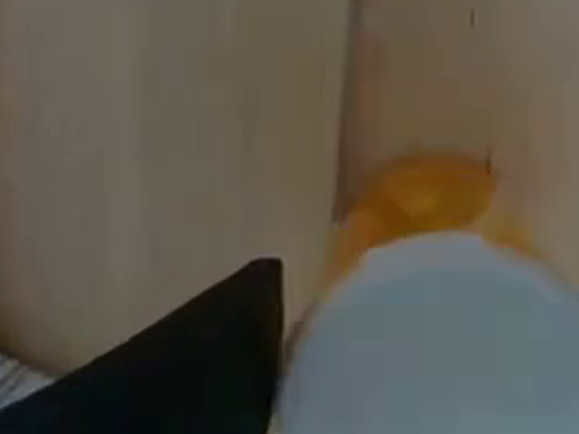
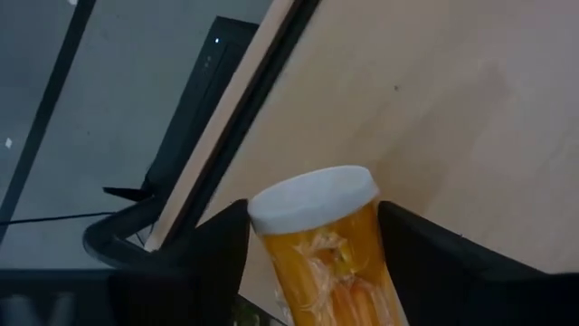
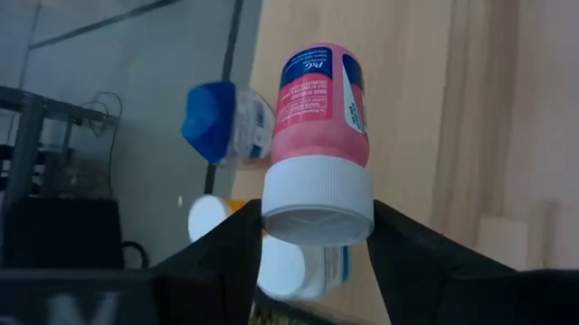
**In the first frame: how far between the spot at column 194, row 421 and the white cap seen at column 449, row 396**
3.3 centimetres

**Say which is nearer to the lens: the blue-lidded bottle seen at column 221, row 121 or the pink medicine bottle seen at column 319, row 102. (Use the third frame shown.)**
the pink medicine bottle

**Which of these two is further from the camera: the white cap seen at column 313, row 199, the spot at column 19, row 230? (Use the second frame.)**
the spot at column 19, row 230

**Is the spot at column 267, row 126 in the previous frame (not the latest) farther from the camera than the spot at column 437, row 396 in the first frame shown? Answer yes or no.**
yes

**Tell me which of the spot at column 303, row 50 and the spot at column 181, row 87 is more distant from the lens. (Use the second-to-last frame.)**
the spot at column 181, row 87

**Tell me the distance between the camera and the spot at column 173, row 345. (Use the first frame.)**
7.9 centimetres

